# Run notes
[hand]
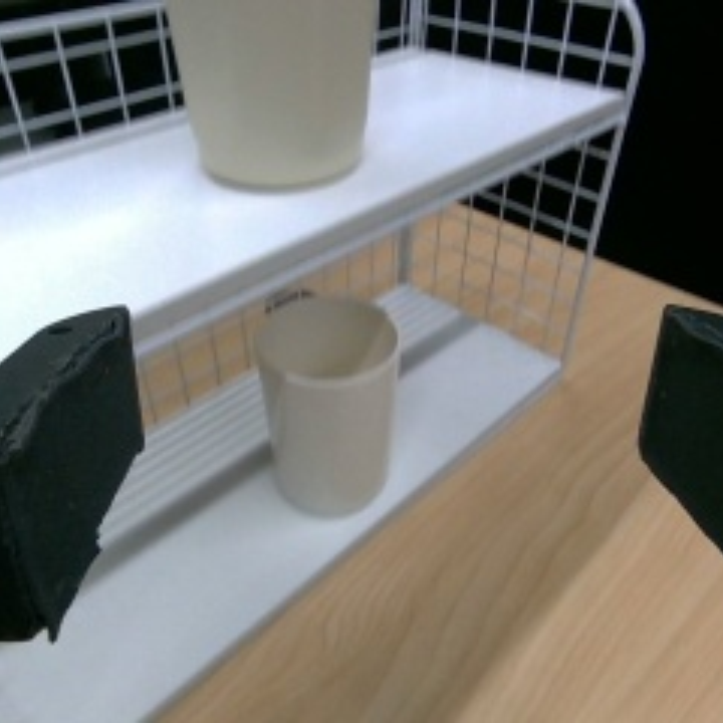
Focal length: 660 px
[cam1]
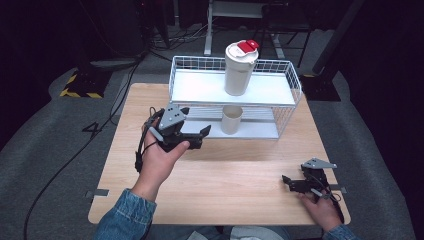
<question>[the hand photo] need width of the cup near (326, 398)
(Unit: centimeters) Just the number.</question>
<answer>6.2</answer>
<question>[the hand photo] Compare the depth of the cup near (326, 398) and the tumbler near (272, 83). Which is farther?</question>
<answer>cup</answer>
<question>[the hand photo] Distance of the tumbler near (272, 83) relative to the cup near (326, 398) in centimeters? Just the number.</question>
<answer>13.6</answer>
